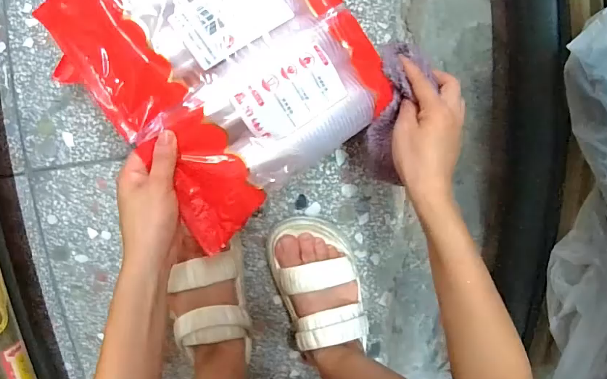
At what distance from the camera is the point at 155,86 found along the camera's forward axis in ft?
1.187

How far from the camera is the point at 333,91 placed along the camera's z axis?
16.03 inches

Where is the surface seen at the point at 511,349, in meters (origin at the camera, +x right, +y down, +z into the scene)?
(0.191, 0.134, 0.350)

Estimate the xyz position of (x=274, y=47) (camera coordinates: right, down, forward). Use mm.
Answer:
(-23, -126, 382)

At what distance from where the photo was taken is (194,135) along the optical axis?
1.269 ft

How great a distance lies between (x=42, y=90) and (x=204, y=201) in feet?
0.912

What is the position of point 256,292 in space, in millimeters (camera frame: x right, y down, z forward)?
(-63, 141, 596)

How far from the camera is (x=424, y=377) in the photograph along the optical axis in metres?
0.733

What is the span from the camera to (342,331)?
1.748 ft

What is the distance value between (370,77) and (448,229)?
0.529ft

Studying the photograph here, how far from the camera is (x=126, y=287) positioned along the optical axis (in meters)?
0.347

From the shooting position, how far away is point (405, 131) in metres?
0.402

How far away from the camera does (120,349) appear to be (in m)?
0.328

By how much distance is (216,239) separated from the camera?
414 mm
